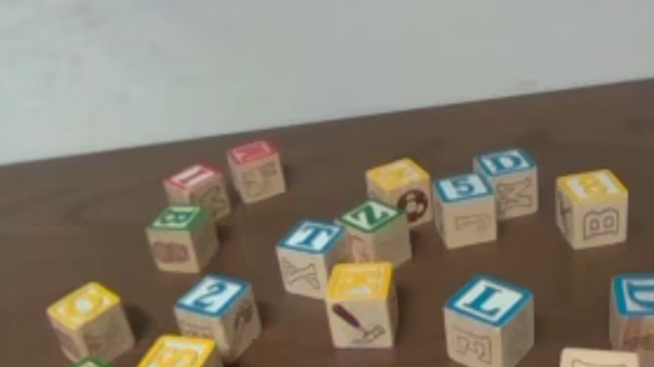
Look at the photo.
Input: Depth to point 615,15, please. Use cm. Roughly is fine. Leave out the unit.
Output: 59
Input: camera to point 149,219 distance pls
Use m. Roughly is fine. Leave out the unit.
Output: 0.52
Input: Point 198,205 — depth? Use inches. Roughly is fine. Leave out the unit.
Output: 18
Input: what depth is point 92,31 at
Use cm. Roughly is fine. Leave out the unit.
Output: 60
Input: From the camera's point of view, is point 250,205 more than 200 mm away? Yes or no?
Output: Yes
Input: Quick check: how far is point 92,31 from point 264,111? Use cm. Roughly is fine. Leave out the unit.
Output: 15
